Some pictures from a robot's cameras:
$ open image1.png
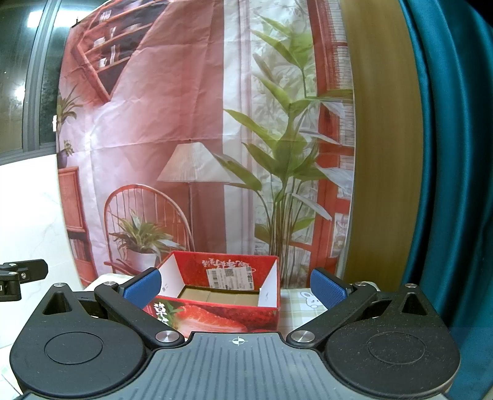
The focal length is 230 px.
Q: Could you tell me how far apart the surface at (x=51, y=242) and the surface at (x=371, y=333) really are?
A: 142.4 cm.
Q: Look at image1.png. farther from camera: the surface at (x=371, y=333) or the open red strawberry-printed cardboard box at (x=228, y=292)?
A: The open red strawberry-printed cardboard box at (x=228, y=292).
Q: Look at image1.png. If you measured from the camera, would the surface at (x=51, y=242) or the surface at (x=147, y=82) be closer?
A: The surface at (x=147, y=82).
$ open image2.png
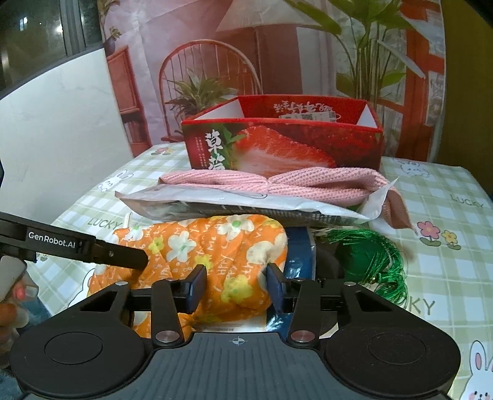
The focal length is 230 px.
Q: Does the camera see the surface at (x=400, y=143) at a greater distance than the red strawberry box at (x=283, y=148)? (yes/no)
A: Yes.
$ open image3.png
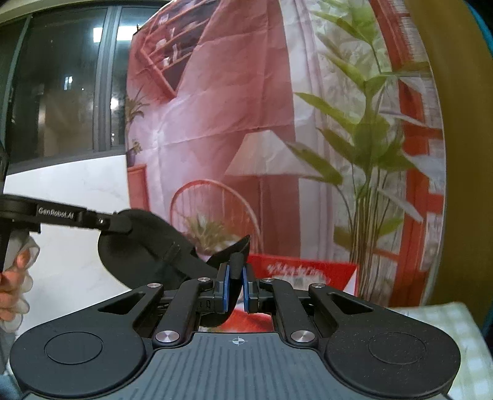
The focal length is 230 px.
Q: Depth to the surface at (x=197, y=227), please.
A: 81.4 cm.
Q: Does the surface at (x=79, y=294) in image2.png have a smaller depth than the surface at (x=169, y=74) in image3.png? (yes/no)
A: Yes.
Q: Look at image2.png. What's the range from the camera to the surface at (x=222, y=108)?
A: 46.7 cm.
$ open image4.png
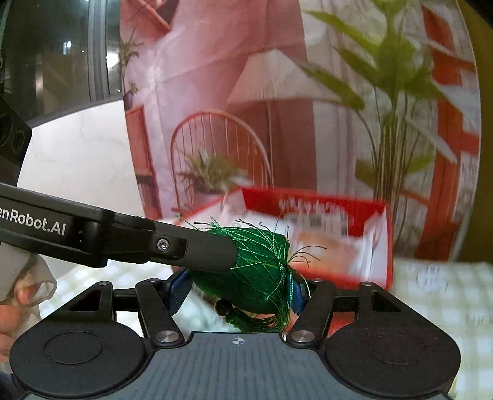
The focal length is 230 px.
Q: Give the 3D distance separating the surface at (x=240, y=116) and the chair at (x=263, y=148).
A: 10.7 cm.
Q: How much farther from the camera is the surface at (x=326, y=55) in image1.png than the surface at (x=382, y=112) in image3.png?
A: 9.3 cm.
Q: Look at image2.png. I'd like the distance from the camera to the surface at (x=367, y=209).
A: 20.4 cm.
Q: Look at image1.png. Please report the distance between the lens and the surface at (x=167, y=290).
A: 59.5 cm.
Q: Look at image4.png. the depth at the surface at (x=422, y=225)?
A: 41.2 cm.
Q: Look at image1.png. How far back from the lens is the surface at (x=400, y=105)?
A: 52.2 cm.
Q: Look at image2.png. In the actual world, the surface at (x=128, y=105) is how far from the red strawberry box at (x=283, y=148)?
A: 90.3 cm.
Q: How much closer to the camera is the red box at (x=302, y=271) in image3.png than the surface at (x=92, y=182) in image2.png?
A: 57.8 cm.
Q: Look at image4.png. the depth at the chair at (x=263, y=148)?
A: 56.9 cm.
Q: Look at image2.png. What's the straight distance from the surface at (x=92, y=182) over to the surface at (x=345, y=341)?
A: 135.0 cm.
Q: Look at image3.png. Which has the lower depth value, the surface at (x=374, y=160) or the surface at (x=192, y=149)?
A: The surface at (x=374, y=160).
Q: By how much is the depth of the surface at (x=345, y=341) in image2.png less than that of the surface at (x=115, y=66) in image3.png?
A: 111.4 cm.
